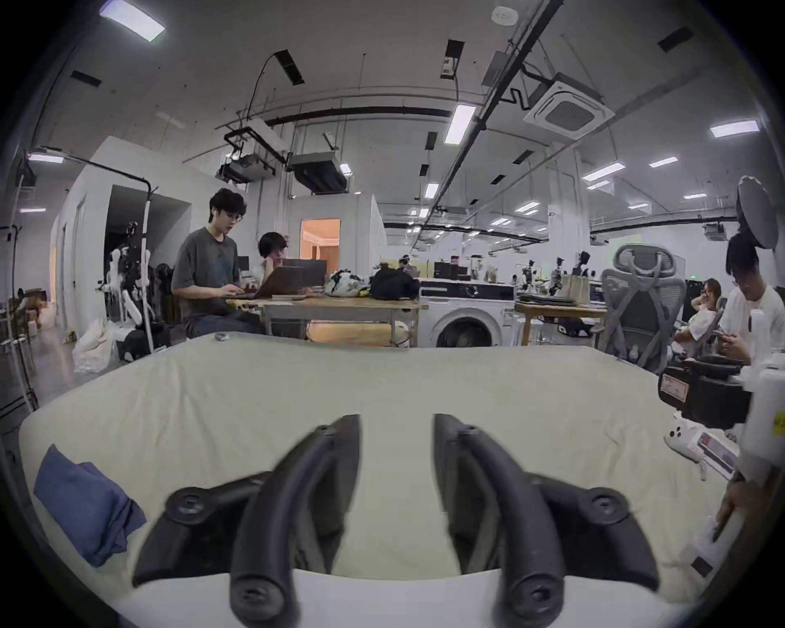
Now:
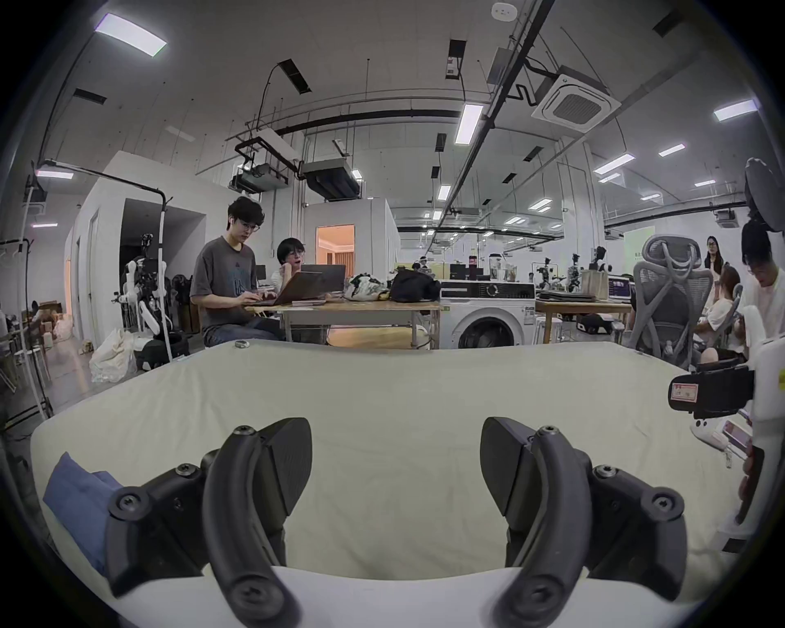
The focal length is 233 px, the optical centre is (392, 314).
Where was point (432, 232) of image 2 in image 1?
[418, 229]
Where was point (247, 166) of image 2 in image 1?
[235, 155]
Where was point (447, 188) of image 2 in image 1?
[434, 186]
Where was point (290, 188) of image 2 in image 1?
[277, 180]
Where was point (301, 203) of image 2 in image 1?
[288, 195]
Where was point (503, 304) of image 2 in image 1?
[483, 305]
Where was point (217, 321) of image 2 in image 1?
[198, 311]
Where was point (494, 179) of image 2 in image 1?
[482, 180]
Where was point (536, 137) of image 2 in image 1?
[527, 140]
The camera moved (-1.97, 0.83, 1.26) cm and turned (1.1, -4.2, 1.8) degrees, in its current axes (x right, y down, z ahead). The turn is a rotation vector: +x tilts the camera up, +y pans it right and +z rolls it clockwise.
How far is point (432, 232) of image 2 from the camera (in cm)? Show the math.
Same point in image 1: (418, 229)
Lens distortion: small
Corrected for the turn = (418, 229) rotated by (-1.1, 4.2, -1.8) degrees = (433, 232)
Disparity in x = 433 - 432 = 1 px, too small to triangulate
Depth by eye ~ 789.5 cm
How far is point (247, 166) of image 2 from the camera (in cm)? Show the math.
Same point in image 1: (235, 155)
Lens distortion: too large to triangulate
Depth by eye ~ 397.8 cm
